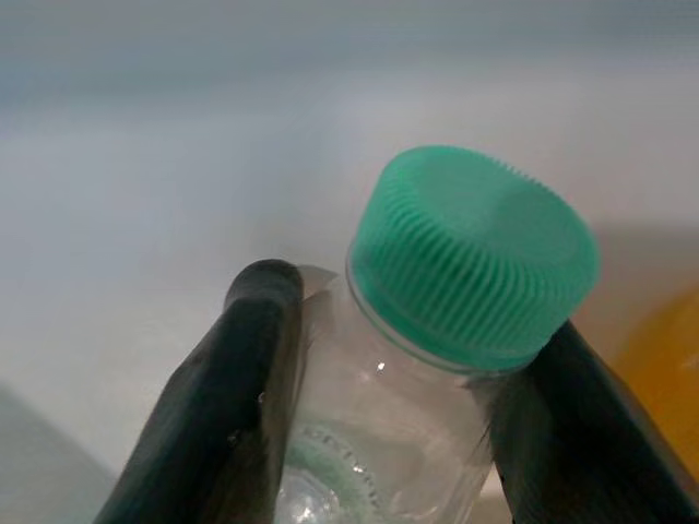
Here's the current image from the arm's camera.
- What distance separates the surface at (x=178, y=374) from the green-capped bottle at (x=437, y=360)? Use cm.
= 3.8
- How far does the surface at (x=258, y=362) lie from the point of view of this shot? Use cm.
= 6.1
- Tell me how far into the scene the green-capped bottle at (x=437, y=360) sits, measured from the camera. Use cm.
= 6.7
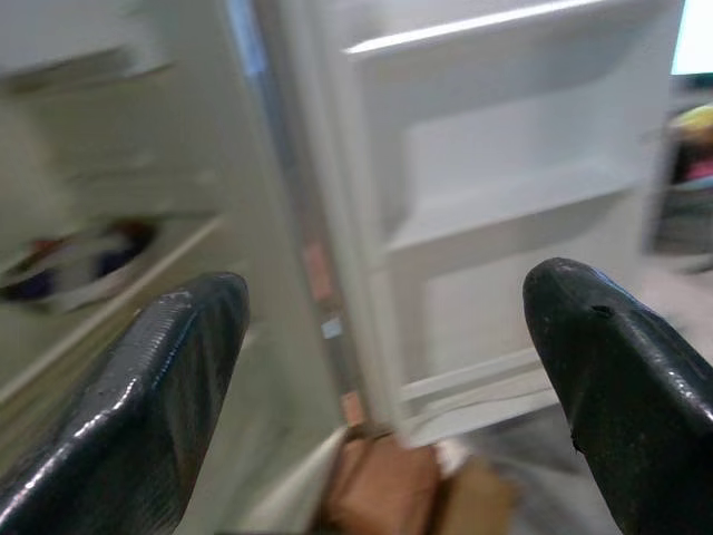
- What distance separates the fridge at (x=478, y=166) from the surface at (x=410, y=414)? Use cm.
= 37.1
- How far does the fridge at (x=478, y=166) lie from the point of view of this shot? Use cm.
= 56.2
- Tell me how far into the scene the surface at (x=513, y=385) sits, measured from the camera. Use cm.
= 68.5
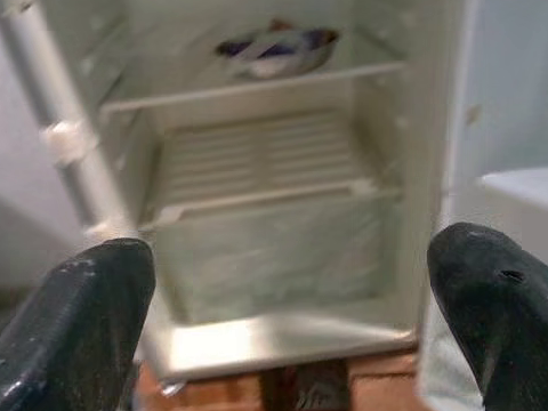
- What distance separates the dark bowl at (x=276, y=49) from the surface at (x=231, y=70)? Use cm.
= 6.2
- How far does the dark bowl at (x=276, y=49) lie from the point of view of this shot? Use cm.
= 57.3
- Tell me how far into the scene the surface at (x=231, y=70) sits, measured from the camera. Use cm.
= 58.6
